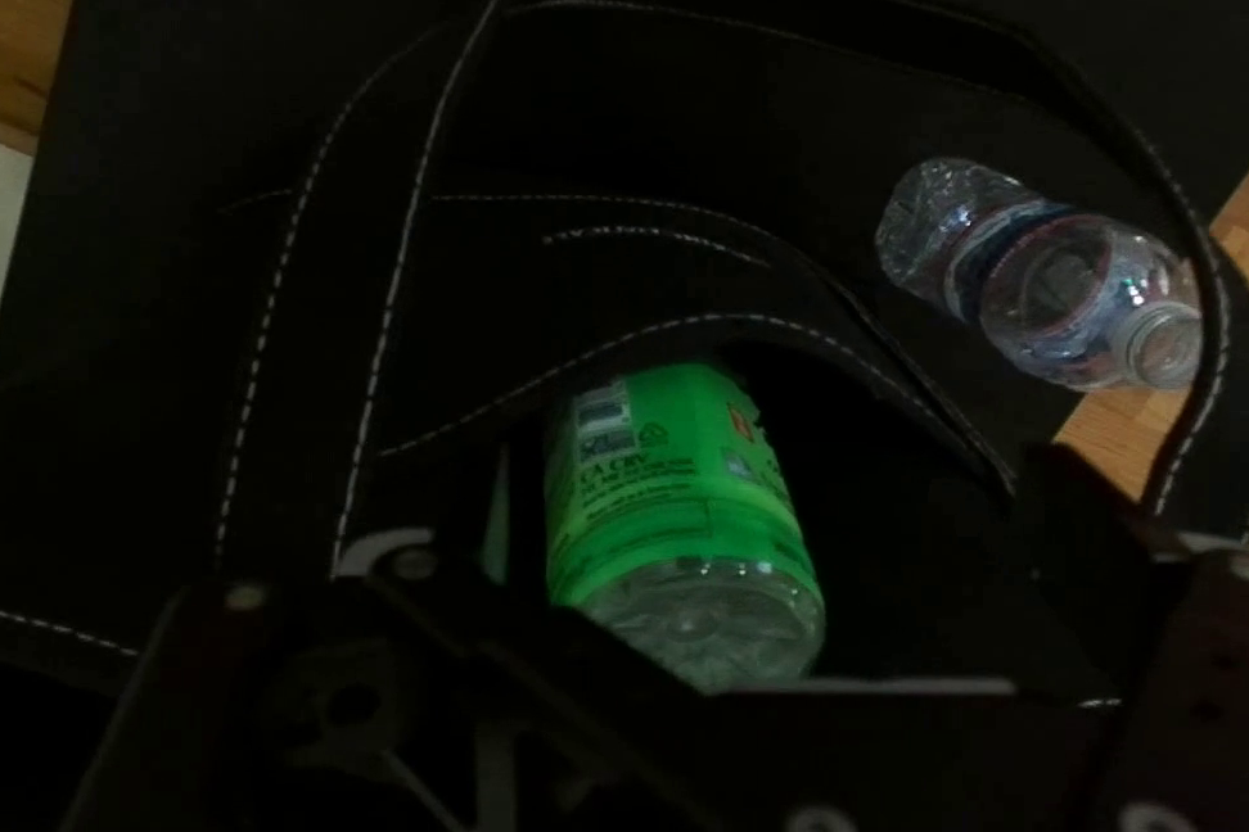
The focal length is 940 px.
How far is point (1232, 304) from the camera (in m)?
0.233
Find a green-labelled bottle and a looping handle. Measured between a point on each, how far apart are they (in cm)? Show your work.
Green-labelled bottle: pixel (680, 484), depth: about 22.7 cm
Looping handle: pixel (1189, 227), depth: about 23.9 cm
Difference in the image plane: about 14.5 cm
Depth difference = 23.9 - 22.7 = 1.2 cm
Distance = sqrt(difference in the image plane^2 + depth difference^2) = sqrt(14.5^2 + 1.2^2) = 14.5 cm
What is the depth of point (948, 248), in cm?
39.2
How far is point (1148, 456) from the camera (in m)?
1.067
